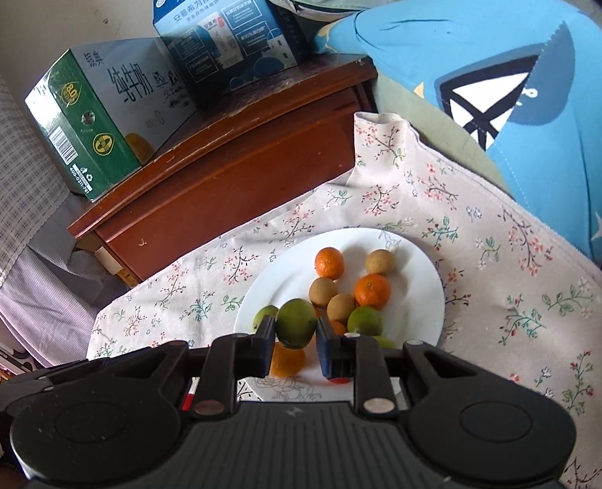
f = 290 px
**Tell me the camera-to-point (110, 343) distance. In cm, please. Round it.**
38 cm

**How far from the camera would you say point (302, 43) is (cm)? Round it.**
45 cm

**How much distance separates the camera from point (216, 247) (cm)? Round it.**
42 cm

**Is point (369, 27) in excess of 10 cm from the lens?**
Yes

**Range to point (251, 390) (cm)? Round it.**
25 cm

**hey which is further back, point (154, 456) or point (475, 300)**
Point (475, 300)

